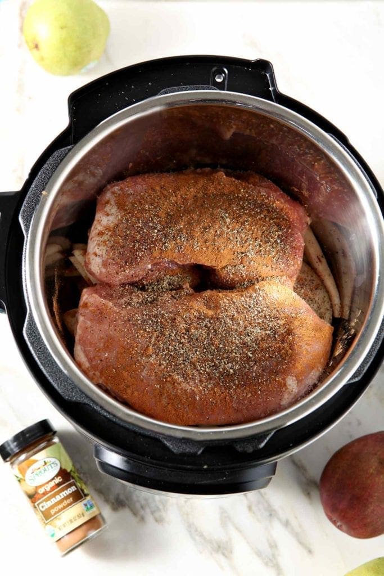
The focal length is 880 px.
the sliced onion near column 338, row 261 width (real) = 0.6 inches
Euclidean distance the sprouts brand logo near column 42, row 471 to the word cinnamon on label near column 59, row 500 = 1.0 inches
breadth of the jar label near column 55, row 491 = 1.7 inches
